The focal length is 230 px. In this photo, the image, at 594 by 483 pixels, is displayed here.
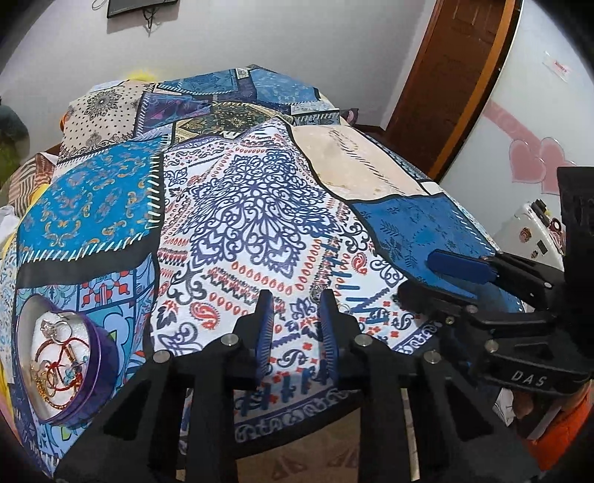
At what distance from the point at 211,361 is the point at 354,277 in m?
0.110

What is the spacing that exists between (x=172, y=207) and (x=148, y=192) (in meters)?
0.042

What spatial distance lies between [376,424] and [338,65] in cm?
188.2

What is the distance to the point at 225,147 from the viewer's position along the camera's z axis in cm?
25.1

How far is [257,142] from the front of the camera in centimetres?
23.1

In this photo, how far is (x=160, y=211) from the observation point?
20.0cm

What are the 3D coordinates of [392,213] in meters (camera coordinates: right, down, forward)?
(0.091, -0.025, 0.206)

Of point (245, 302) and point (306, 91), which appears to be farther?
point (306, 91)

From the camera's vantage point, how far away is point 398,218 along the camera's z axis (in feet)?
0.665

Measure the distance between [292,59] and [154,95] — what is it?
1.171 meters

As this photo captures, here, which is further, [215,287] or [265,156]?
[265,156]

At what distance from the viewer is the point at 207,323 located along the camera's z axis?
0.112 meters

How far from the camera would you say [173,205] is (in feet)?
0.648

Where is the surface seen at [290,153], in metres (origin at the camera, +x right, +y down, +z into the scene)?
(-0.007, -0.087, 0.220)

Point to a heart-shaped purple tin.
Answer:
(80, 366)

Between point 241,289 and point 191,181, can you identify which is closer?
point 241,289

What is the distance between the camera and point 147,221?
0.190 meters

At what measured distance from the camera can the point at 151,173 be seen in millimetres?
214
